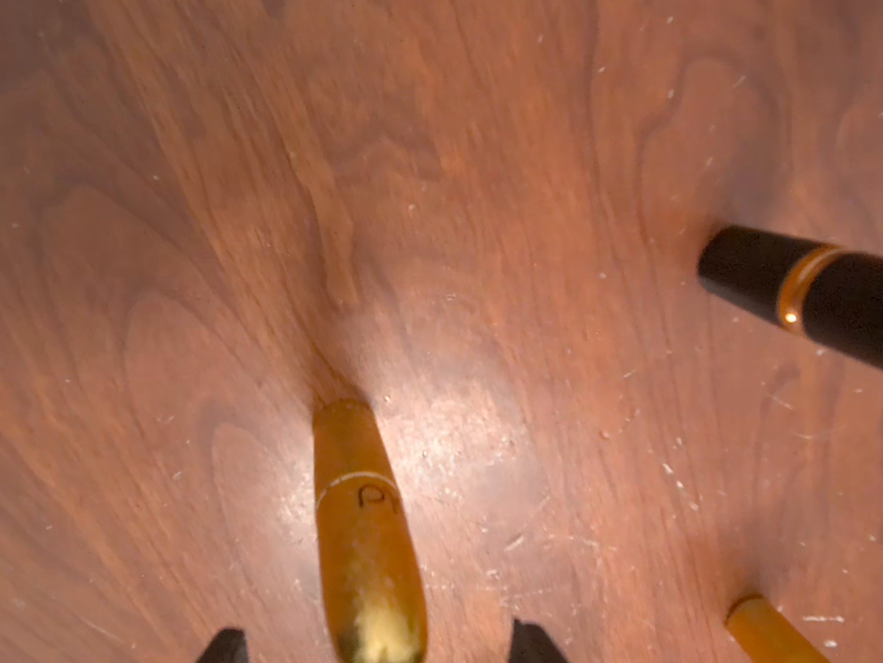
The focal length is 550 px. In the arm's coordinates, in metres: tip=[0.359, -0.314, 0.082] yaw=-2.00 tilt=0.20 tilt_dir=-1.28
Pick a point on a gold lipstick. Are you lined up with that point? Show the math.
Gold lipstick: pixel (367, 552)
Going straight down, the gripper lands at: (385, 644)
Gap right in the picture ≈ -0.002 m
Gap up in the picture ≈ 0.010 m
Picture right, in the arm's axes = (cos(yaw), sin(yaw)) = (cos(-2.00), sin(-2.00)) = (-0.416, -0.909)
Picture up, in the arm's axes = (-sin(yaw), cos(yaw)) = (0.909, -0.416)
Move = gap right * picture right + gap up * picture up = -0.002 * (-0.416, -0.909) + 0.010 * (0.909, -0.416) = (0.010, -0.002) m
New position = tip + move = (0.359, -0.314) + (0.010, -0.002) = (0.369, -0.316) m
Length of the move = sqrt(0.010^2 + (-0.002)^2) = 0.010 m
Lined up (within 0.02 m)? 0.010 < 0.02, so yes
